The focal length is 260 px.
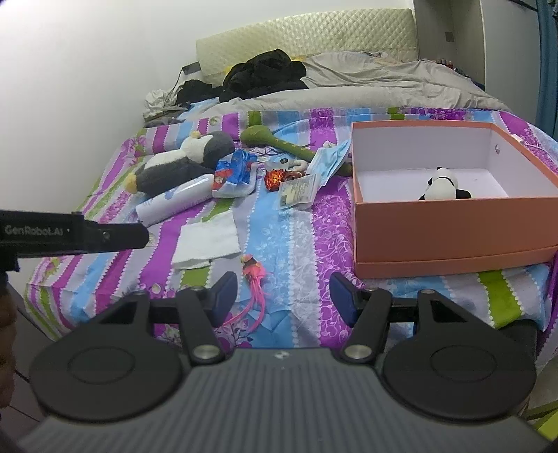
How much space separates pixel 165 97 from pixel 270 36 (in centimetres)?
98.0

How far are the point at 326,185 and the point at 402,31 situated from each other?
1929 millimetres

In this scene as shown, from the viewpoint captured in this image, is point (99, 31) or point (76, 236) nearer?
point (76, 236)

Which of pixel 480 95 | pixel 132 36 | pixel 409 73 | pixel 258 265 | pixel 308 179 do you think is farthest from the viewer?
pixel 132 36

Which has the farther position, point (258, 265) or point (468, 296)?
point (258, 265)

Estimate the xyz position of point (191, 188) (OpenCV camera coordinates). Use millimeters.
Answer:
(-217, -63, 577)

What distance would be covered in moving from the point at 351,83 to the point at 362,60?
0.246 m

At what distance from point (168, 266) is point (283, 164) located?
35.3cm

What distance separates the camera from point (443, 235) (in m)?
0.262

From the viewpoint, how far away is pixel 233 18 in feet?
5.550

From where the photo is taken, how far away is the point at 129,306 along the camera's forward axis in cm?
7.4

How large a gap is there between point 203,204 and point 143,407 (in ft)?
1.934

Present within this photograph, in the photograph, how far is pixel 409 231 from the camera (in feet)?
0.883

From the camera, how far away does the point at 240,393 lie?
43 millimetres

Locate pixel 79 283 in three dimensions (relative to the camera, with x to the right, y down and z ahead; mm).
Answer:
(-449, 151, 421)

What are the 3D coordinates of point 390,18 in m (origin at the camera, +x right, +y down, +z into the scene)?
(0.844, -1.574, 1.485)

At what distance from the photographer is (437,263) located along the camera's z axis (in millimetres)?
286

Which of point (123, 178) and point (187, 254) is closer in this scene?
point (187, 254)

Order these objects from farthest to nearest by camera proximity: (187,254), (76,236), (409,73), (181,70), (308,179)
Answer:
(181,70) > (409,73) > (308,179) > (187,254) > (76,236)

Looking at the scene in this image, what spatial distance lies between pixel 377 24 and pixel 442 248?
2075 millimetres

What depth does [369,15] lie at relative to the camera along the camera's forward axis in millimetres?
1505

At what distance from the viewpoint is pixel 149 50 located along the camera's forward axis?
1.744 meters

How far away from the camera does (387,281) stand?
1.033ft
